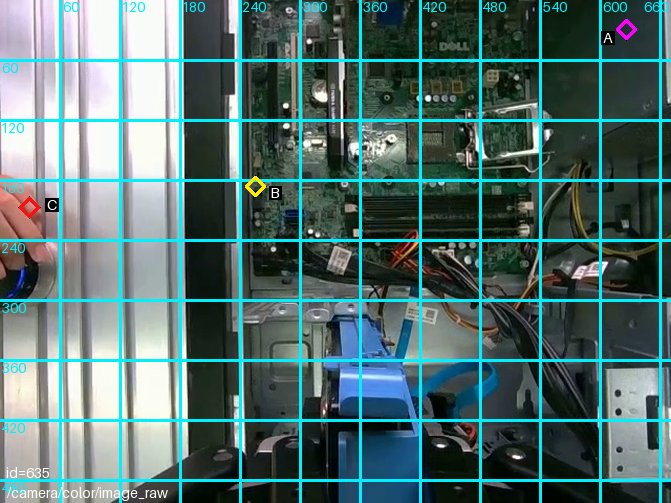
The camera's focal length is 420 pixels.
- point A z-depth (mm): 259
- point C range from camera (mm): 360
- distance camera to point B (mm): 364
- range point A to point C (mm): 473
